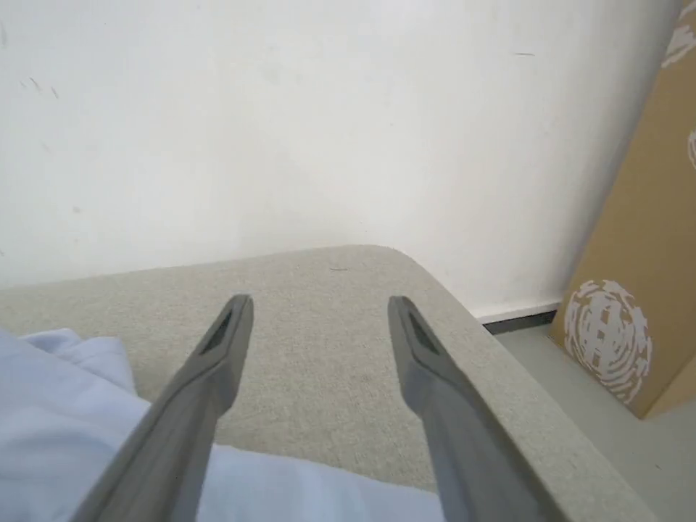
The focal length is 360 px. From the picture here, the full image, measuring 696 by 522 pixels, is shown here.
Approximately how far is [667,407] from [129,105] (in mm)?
989

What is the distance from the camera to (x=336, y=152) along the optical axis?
54.4cm

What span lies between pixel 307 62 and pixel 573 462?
1.637 feet

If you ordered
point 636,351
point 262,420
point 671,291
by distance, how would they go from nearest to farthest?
point 262,420 < point 671,291 < point 636,351

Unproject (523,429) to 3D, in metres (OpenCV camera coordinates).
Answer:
(0.127, 0.123, 0.267)

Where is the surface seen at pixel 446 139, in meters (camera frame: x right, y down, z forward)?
(0.157, -0.195, 0.588)

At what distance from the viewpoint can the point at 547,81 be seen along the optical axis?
23.21 inches

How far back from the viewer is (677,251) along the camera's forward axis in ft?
1.87

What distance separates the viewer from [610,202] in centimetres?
67.2

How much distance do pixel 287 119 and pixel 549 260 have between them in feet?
2.10

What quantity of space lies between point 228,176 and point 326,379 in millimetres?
357

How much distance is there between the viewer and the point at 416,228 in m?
0.66

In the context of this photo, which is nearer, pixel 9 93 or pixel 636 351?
pixel 9 93

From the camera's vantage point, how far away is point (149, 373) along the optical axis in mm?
261

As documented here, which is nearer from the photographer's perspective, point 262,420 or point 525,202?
point 262,420

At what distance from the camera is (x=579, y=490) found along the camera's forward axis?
23.2 centimetres

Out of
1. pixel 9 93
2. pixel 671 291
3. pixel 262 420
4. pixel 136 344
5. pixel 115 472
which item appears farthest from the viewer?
pixel 671 291

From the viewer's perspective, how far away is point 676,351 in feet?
1.92

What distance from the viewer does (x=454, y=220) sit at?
2.220ft

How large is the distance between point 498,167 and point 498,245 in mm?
170

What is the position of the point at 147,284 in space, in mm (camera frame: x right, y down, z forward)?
(-225, 27, 385)

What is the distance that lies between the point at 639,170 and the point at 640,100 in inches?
6.09

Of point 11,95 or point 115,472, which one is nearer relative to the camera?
point 115,472
